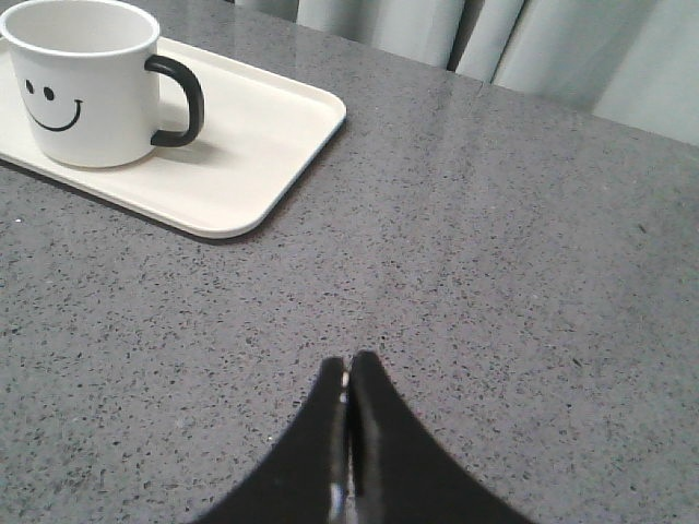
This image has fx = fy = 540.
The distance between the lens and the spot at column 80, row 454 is 23.9 centimeters.
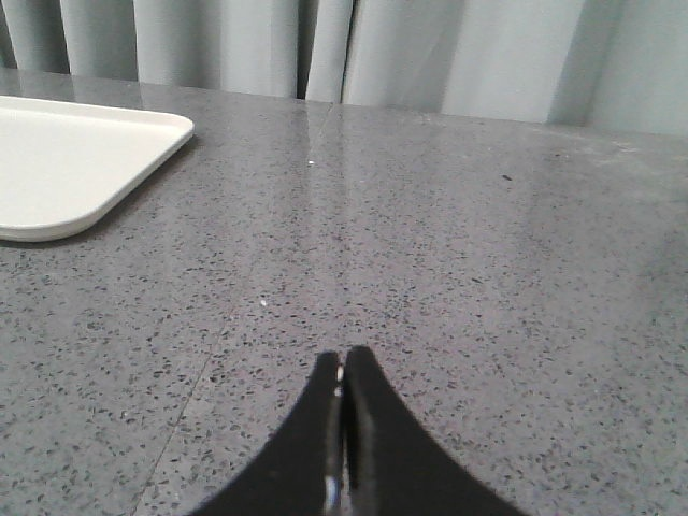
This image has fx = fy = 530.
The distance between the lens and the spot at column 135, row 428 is 18.7 centimeters.
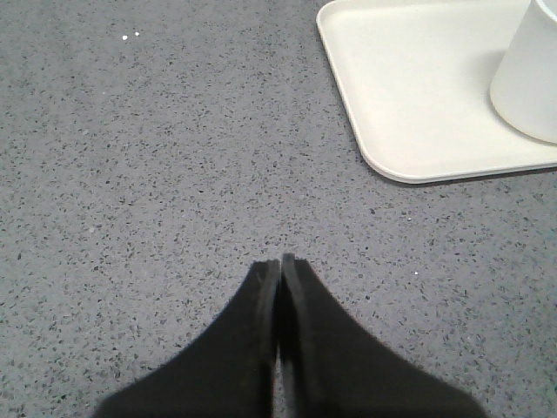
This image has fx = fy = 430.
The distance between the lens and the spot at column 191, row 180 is 29.6 centimeters.
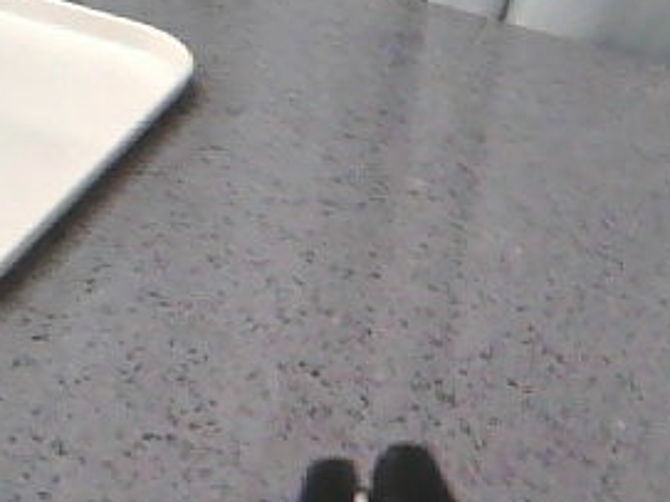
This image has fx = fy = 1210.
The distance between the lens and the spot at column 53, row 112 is 45.5 centimeters.
